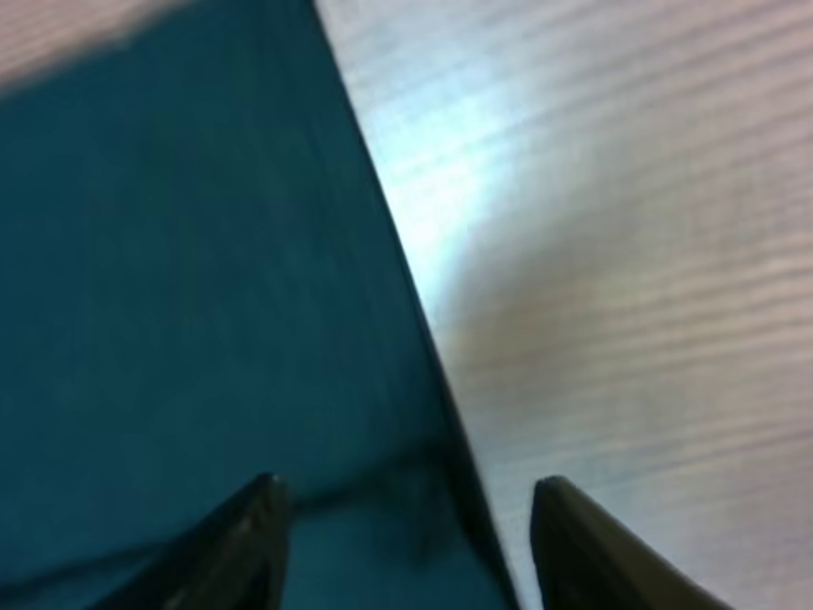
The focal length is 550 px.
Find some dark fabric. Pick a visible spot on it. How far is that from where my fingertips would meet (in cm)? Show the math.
Where the fingertips would meet: pixel (407, 504), depth ≈ 9.5 cm
Dark fabric: pixel (148, 332), depth ≈ 24.0 cm
Forward = object depth - fingertip depth = 24.0 - 9.5 = 14.5 cm
Right of the fingertips ≈ -11.4 cm
Down from the fingertips ≈ -2.2 cm
Total distance = sqrt(forward^2 + right^2 + down^2) = sqrt(14.5^2 + (-11.4)^2 + (-2.2)^2) = 18.6 cm
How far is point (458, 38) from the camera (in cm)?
20.7
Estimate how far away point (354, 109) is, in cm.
21.6
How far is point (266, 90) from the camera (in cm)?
21.9
